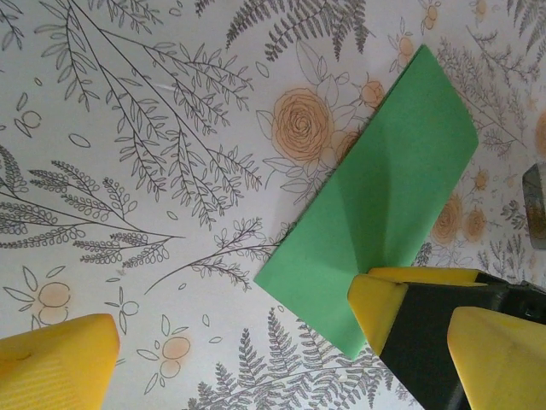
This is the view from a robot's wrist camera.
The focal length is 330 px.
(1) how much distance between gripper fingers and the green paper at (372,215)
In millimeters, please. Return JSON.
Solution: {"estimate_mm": 136}
